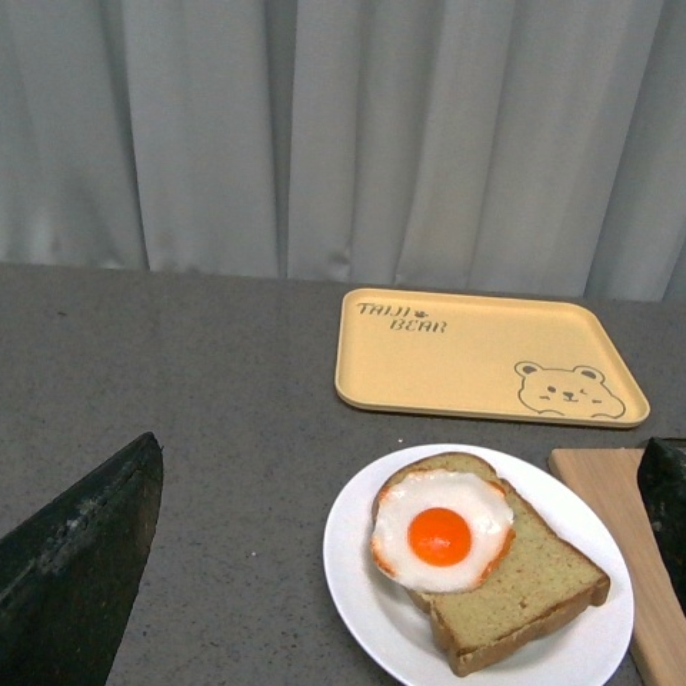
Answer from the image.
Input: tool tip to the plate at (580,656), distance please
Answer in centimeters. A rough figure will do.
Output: 31 cm
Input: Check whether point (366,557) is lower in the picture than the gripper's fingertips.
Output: yes
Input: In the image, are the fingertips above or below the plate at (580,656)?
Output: above
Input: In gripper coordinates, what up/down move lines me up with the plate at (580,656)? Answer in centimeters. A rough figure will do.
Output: 25 cm down
